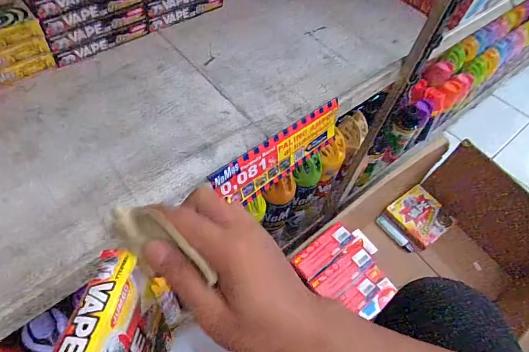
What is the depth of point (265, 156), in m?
0.427
